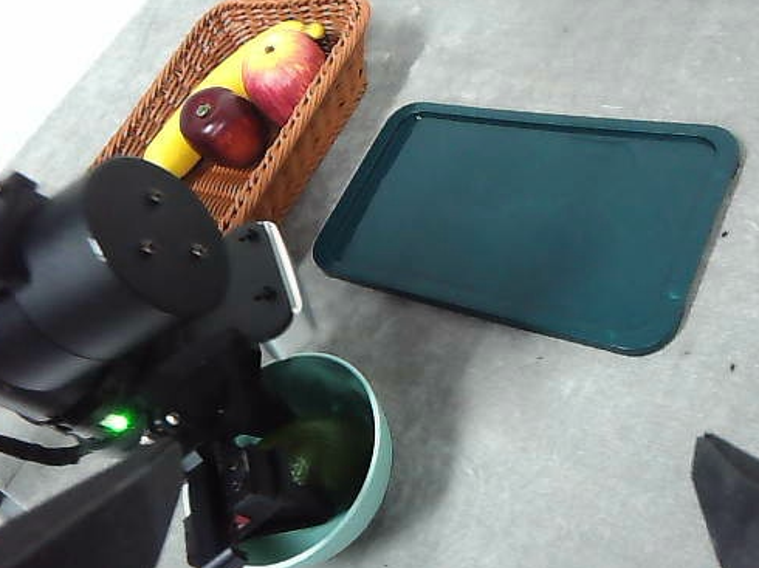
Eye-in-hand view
**How far ahead, along the approach direction, is the basket at pixel (x=240, y=195) from the gripper fingers?**
~37.5 centimetres

**Could you tell me how far to the left or right the basket at pixel (x=240, y=195) is from the fingers?**
13.7 centimetres left

**Which way, and how far, should the hand shift sideways to be centered on the green bowl at pixel (x=312, y=381)?**
7.1 centimetres left

